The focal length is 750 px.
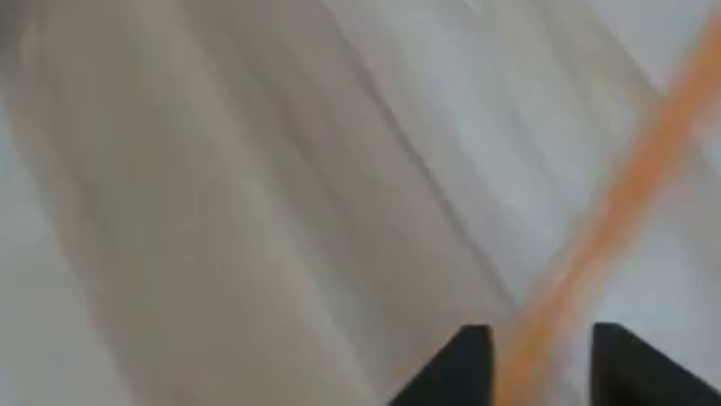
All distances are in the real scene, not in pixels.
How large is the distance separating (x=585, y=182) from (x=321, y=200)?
58mm

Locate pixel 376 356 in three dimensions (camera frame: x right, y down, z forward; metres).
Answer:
(0.004, 0.032, 0.155)

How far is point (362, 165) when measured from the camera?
0.554 ft

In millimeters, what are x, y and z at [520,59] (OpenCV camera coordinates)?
(37, -33, 171)

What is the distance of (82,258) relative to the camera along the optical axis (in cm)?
17.3

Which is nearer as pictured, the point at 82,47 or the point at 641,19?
the point at 641,19

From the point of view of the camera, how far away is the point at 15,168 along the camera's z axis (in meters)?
0.182

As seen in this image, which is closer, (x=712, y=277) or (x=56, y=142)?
(x=712, y=277)

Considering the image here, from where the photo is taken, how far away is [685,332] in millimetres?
146

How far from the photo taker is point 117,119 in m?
0.182

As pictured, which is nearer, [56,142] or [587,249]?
[587,249]

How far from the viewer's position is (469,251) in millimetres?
159

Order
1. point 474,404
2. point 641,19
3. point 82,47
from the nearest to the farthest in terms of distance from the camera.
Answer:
point 474,404 < point 641,19 < point 82,47

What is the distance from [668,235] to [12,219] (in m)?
0.144

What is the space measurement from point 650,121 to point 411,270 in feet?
0.205

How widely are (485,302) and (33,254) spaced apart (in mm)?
99

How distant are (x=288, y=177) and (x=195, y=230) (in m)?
0.023

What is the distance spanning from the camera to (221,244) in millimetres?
168

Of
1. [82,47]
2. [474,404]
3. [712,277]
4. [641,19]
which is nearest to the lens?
[474,404]

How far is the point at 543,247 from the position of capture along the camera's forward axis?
0.157 meters

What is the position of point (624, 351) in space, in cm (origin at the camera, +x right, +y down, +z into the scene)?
(3.3, 1.9, 9.1)

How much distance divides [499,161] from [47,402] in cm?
10.7

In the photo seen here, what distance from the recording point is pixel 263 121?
0.176m
